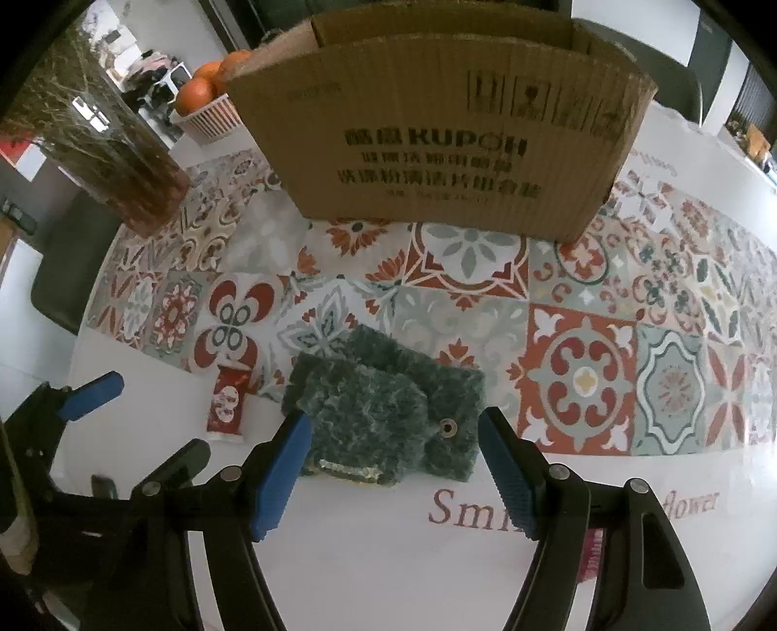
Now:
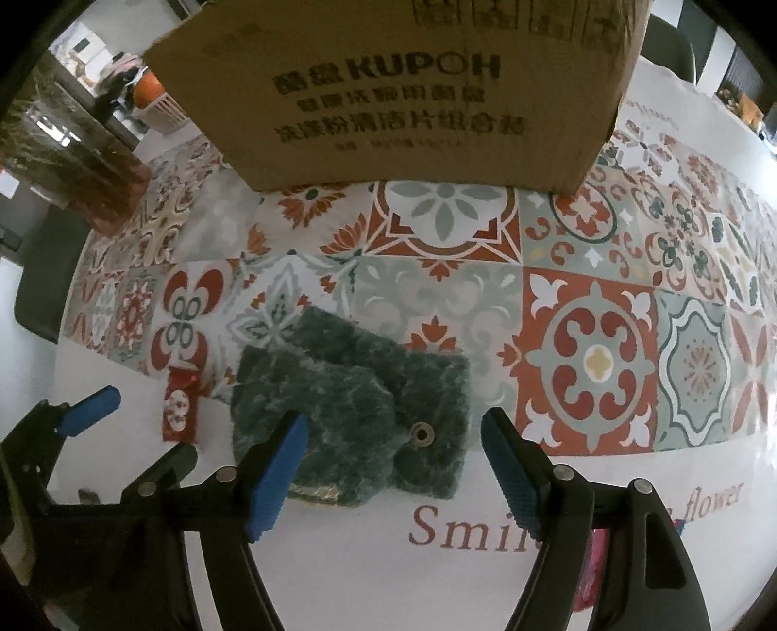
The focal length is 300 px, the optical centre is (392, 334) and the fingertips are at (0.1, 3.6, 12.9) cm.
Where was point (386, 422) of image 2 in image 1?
[420, 417]
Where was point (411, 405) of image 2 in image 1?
[440, 405]
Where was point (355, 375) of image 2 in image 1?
[398, 381]
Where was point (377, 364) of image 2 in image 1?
[415, 373]
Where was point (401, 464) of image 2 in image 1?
[430, 451]
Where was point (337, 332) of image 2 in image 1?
[382, 346]
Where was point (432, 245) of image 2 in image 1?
[458, 281]
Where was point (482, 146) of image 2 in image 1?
[504, 204]
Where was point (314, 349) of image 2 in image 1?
[364, 358]
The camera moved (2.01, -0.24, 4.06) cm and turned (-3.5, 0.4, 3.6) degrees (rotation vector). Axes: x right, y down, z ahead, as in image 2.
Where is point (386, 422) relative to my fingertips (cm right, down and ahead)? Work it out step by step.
Match in image 1: (420, 417)
Lens distortion: small
Without the rotation = (420, 417) rotated by (3.5, -0.4, -3.6) degrees = (422, 396)
Disparity in x = 422 − 386 = 36 px
Pixels from centre = 422 − 392 = 30 px
Depth = (focal length × move right − pixels from centre × move ahead) / disparity = (300 × 2.01 − 30 × 4.06) / 36 = (603 − 121.8) / 36 = 481.2 / 36 = 13.4 cm
Right of the camera ≈ -0.3 cm
Down from the camera ≈ 4.1 cm
Offset = (right, down, depth) − fingertips = (-0.3, 4.1, 13.4) − (0.1, 3.6, 12.9) = (-0.4, 0.5, 0.5) cm
Would closing now pinch that exact spot? yes
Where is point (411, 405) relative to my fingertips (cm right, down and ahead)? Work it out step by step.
Match in image 1: (440, 405)
Lens distortion: small
Without the rotation = (440, 405) rotated by (3.5, -0.4, -3.6) degrees = (441, 383)
Disparity in x = 441 − 411 = 30 px
Pixels from centre = 441 − 392 = 49 px
Depth = (focal length × move right − pixels from centre × move ahead) / disparity = (300 × 2.01 − 49 × 4.06) / 30 = (603 − 198.94) / 30 = 404.06 / 30 = 13.5 cm
Right of the camera = (x − centre x) × depth / focal length = (411 − 392) × 13.5 / 300 = 0.9 cm
Down from the camera = (y − centre y) × depth / focal length = (405 − 334) × 13.5 / 300 = 3.2 cm
Offset = (right, down, depth) − fingertips = (0.9, 3.2, 13.5) − (0.1, 3.6, 12.9) = (0.8, -0.4, 0.6) cm
Would closing now pinch that exact spot? maybe
